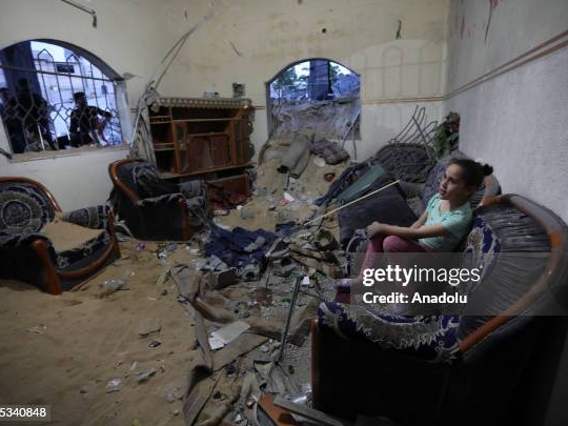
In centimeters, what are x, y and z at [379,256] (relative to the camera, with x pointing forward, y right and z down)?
(183, 58, 26)

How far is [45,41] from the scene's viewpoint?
11.6 ft

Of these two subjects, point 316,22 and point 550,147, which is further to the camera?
point 316,22

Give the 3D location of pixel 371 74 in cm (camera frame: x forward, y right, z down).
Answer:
(479, 140, -221)

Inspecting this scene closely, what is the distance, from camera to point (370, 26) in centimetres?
463

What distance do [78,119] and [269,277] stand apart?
335 centimetres

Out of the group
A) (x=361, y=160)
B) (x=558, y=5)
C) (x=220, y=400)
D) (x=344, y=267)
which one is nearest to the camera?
(x=558, y=5)

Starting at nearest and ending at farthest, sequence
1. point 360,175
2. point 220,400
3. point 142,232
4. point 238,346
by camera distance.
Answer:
point 220,400
point 238,346
point 142,232
point 360,175

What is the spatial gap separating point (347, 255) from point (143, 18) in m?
4.90

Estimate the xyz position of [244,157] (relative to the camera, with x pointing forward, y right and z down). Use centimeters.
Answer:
(567, -73, -104)

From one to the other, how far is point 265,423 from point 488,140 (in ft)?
7.33

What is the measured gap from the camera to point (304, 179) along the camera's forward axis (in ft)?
16.9

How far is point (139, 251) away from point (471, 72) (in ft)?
12.5

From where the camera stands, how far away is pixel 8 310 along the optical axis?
224 centimetres

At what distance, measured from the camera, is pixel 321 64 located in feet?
25.6

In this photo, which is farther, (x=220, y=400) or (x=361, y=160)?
(x=361, y=160)

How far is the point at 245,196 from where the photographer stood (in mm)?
5287

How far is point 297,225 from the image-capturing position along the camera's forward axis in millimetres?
3823

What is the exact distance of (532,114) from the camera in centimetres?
138

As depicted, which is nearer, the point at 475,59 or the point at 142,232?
the point at 475,59

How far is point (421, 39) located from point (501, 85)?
10.4ft

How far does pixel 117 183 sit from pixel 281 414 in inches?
127

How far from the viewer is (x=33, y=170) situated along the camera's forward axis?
341 centimetres
